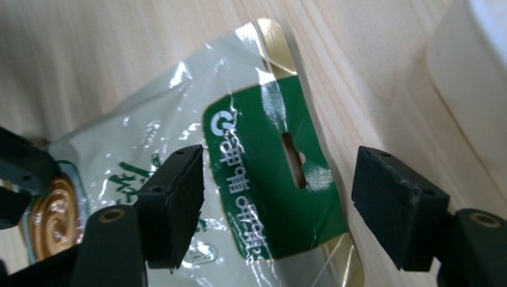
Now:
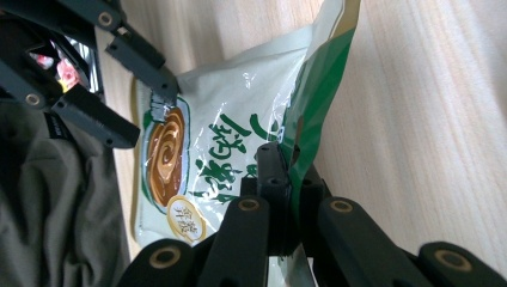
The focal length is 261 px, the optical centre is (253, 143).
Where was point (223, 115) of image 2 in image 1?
[122, 163]
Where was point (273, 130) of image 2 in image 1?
hidden
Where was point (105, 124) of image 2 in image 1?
moved
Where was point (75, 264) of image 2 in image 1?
out of view
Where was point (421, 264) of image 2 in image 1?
on the gripper
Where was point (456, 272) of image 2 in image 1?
on the gripper
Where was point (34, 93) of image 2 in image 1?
moved
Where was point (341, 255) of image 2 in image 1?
on the gripper
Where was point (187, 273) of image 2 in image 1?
on the gripper
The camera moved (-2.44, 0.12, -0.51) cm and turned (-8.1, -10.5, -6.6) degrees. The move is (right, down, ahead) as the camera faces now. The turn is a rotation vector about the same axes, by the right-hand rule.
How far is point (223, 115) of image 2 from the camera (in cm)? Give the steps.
Match in image 1: (122, 163)
Lens distortion: small
Without the rotation = (122, 163) rotated by (8.1, 10.5, 6.6) degrees = (178, 114)
Disparity in x = 178 − 223 = -45 px
Pixels from centre = 178 − 253 = -75 px
Depth = (focal length × move right − pixels from centre × move ahead) ÷ disparity = (261 × (-2.44) − (-75) × (-0.51)) ÷ (-45) = (-636.84 − 38.25) ÷ (-45) = -675.09 ÷ (-45) = 15.0 cm
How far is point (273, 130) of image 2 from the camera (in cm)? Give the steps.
Match in image 1: hidden, so can't triangulate
Depth ≈ 13.1 cm
